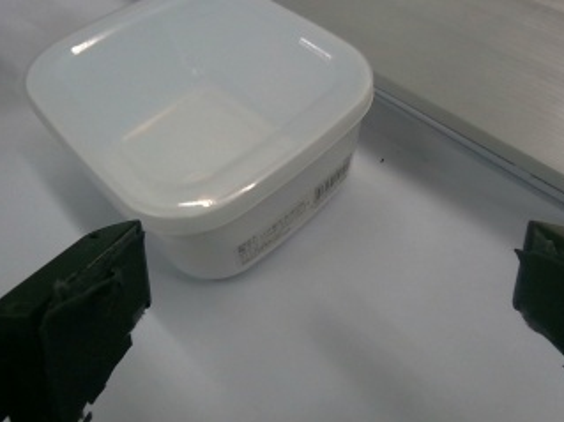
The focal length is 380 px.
the camera and the surface at (230, 320) more than 16 inches apart? Write 1 for yes and 0 for no.
0
Does the surface at (554, 193) fall at a range of less than 5 inches from the camera? Write 1 for yes and 0 for no.
0
Can you estimate how far the surface at (499, 341) is from the surface at (230, 320)? Measure in inches.
Somewhere around 4.4 inches.
